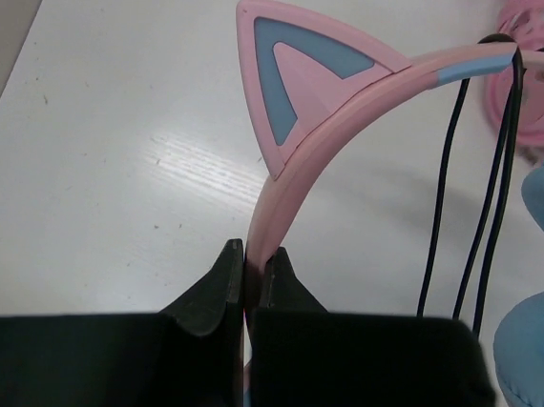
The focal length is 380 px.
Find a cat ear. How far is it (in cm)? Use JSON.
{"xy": [306, 62], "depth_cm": 11.0}
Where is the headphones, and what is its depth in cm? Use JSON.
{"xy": [319, 79], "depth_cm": 11.1}
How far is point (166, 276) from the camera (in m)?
0.40
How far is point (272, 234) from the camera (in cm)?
12.3
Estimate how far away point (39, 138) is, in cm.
40.1
